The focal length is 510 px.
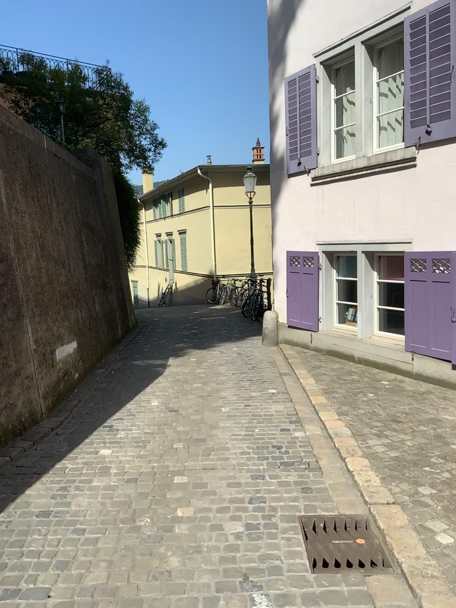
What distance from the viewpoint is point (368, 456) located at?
3465 millimetres

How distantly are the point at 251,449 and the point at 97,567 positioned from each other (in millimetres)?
1633

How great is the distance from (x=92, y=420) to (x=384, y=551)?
293 centimetres

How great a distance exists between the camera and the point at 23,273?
14.7 ft

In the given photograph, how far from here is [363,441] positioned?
3715mm

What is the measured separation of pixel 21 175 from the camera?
480cm

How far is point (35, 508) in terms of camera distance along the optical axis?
2936mm

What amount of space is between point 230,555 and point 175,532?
1.17 ft

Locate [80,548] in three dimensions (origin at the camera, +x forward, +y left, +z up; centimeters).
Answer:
(249, 73, -121)

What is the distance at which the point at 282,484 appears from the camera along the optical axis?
10.4 feet

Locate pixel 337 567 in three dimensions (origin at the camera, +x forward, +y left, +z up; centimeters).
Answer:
(231, -49, -120)

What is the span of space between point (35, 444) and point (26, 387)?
1.64ft

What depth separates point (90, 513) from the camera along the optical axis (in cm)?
286

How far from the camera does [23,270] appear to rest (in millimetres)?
4492

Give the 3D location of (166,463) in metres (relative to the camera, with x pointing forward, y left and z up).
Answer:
(3.54, 0.44, -1.12)

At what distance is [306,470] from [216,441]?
84cm

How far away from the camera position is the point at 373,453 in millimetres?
3500
